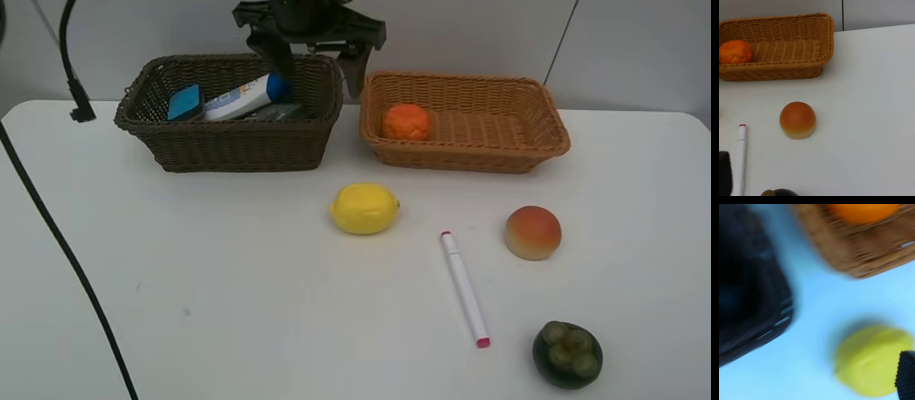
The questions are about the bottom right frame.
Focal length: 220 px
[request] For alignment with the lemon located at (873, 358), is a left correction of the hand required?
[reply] No
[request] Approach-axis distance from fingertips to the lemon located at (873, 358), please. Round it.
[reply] 3 in
